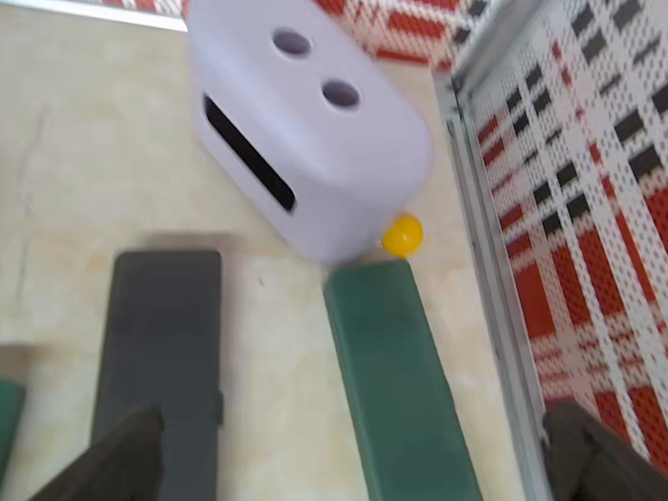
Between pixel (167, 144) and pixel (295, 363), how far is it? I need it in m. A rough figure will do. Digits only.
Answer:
0.20
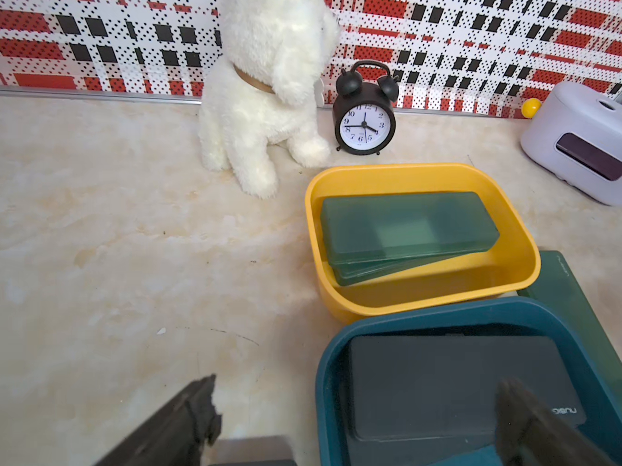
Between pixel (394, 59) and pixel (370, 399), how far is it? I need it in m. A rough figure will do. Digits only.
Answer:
0.50
